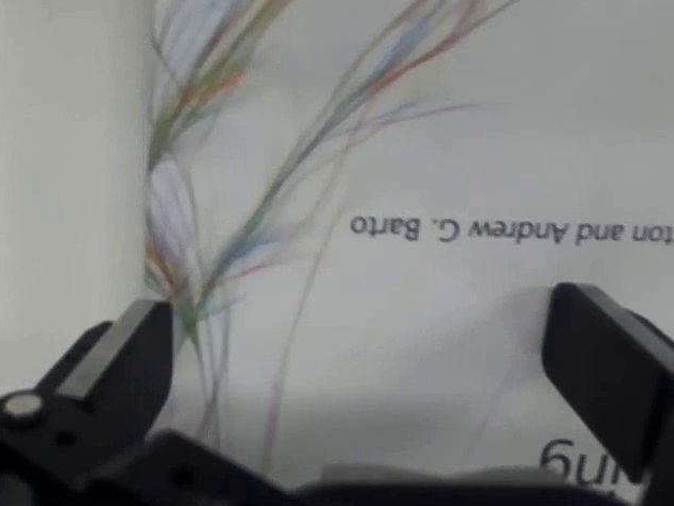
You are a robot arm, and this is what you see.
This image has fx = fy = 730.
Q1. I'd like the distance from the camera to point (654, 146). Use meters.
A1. 0.165 m.

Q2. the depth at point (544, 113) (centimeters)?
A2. 15.6 cm.

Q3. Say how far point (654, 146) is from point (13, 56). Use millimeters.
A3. 140 mm.

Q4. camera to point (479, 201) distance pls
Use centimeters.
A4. 15.8 cm.

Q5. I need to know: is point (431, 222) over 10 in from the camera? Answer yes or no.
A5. No.

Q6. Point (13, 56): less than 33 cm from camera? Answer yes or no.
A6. Yes.

